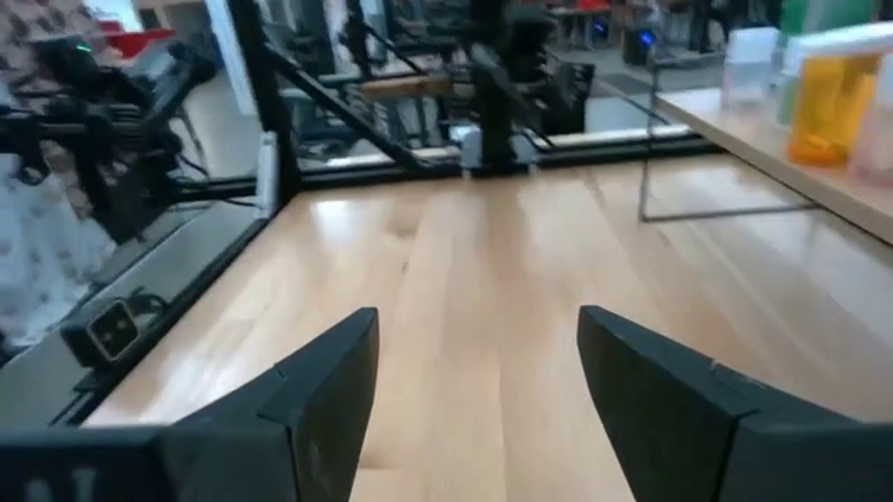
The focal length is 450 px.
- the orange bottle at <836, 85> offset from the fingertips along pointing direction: 0.16 metres.
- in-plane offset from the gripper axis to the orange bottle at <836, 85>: Right 0.20 metres and up 0.05 metres.
